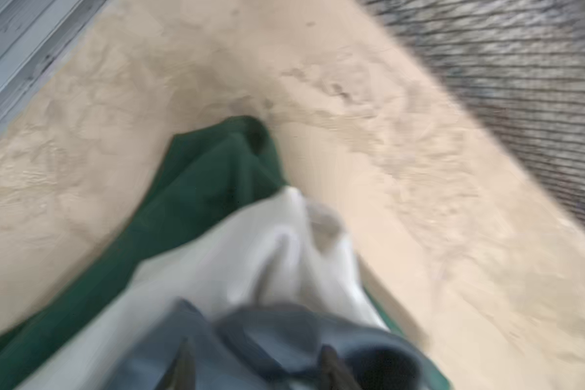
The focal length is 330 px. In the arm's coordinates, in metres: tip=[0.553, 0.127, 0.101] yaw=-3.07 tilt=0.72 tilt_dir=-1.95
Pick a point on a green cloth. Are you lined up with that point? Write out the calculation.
Green cloth: at (220, 170)
Going straight down, the gripper lands at: (197, 308)
Gap right in the image ~ 0.001 m
Gap up in the image ~ 0.060 m
Image right, in the arm's axes = (cos(yaw), sin(yaw)) = (cos(-3.07), sin(-3.07)) = (-0.997, -0.072)
Image up, in the arm's axes = (-sin(yaw), cos(yaw)) = (0.072, -0.997)
Move = gap right * image right + gap up * image up = 0.001 * (-0.997, -0.072) + 0.060 * (0.072, -0.997) = (0.003, -0.060) m
Goal = tip + move = (0.553, 0.127) + (0.003, -0.060) = (0.556, 0.067) m
Length of the move = sqrt(0.003**2 + (-0.060)**2) = 0.060 m
Lined up (within 0.02 m)? 0.060 >= 0.02, so no
